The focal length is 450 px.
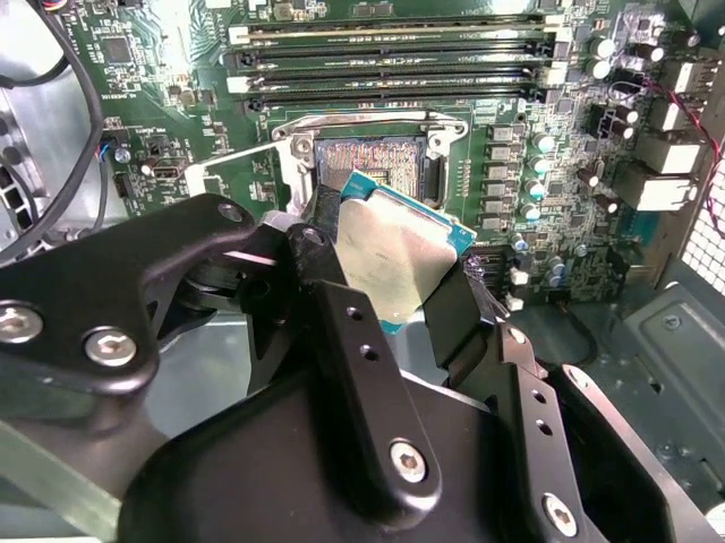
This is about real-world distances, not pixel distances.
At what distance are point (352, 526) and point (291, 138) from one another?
0.659ft

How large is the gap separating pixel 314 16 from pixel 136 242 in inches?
6.63

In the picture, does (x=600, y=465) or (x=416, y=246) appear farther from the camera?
(x=416, y=246)

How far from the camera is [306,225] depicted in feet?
0.398

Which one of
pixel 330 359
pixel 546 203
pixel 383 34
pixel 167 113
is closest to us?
pixel 330 359

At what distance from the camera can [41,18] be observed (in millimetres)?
200

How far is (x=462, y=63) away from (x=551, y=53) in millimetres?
40

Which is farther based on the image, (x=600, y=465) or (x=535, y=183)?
(x=535, y=183)

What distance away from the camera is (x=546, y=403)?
89 mm

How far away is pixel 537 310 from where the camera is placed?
297mm

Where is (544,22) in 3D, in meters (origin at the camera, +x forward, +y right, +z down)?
(0.202, 0.083, -0.112)

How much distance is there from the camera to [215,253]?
0.100m

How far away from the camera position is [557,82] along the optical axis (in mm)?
209

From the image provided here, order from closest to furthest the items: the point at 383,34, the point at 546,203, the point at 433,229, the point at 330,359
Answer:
1. the point at 330,359
2. the point at 433,229
3. the point at 383,34
4. the point at 546,203

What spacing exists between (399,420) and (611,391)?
8.55 inches

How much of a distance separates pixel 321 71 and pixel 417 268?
12.5 cm

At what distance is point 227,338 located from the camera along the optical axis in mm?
284

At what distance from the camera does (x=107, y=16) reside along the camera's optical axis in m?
0.207

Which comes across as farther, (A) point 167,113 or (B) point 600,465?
(A) point 167,113

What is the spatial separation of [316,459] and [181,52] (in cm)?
21.7

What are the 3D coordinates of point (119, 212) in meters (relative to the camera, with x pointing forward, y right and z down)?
(0.276, -0.149, -0.035)

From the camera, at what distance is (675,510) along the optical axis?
0.256ft

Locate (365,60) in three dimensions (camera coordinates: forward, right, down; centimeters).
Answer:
(21.5, 0.2, -10.1)
